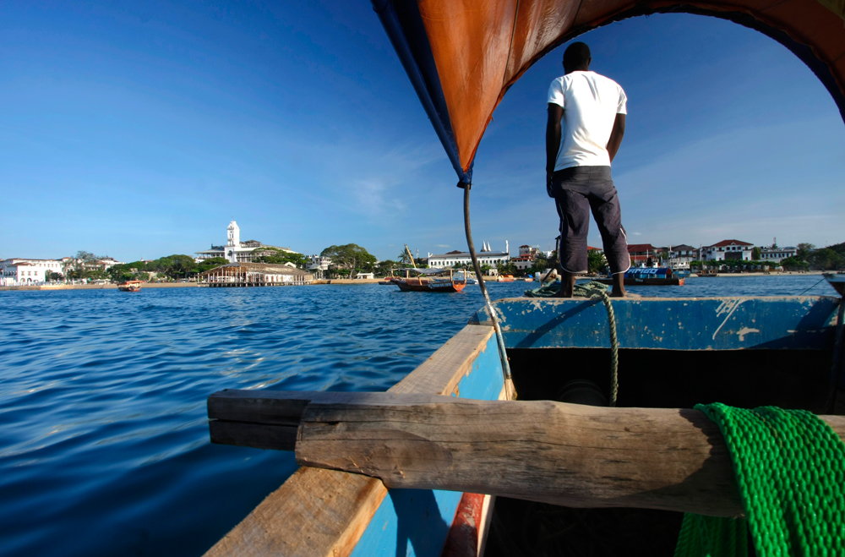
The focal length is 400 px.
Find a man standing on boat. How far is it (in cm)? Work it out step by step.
Pixel: (584, 164)
Edges: (579, 42), (614, 296)
Size in pixels = √((614 − 579)² + (296 − 42)²) = 256 px
True size ≈ 173.2 cm
Depth = focal length × true size / size in pixels = 400 × 173.2 / 256 = 270.6 cm
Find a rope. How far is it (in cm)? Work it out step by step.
Pixel: (487, 303)
Edges: (459, 185), (513, 400)
Size in pixels = √((513 − 459)² + (400 − 185)²) = 222 px
True size ≈ 125.1 cm
Depth = focal length × true size / size in pixels = 400 × 125.1 / 222 = 225.4 cm
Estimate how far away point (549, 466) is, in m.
1.070
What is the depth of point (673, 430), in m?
1.037
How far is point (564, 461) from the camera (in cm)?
106.4
